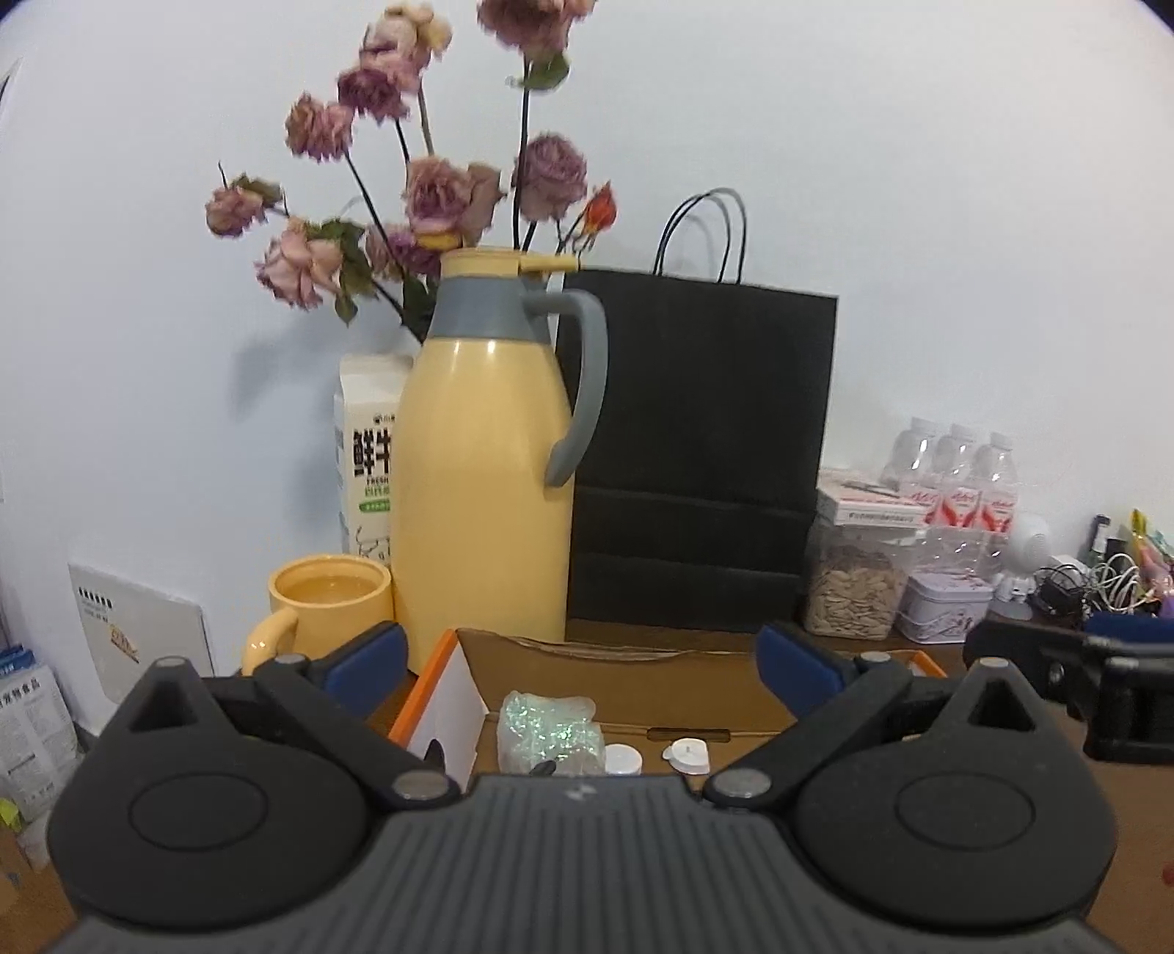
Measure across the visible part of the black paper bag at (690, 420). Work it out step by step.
Physical size ≈ 32.6 cm
Opposite edges: (674, 626), (701, 281)
Apparent size = √((701 - 674)² + (626 - 281)²) = 346 px
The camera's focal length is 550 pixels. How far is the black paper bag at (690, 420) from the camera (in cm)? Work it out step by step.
Depth = focal length · physical size / apparent size = 550 · 32.6 / 346 = 51.8 cm
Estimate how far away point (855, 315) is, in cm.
54.9
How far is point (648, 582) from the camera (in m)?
0.513
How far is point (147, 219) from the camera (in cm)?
57.3
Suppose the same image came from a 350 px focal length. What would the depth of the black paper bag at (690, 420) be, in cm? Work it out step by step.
Depth = focal length · physical size / apparent size = 350 · 32.6 / 346 = 33.0 cm
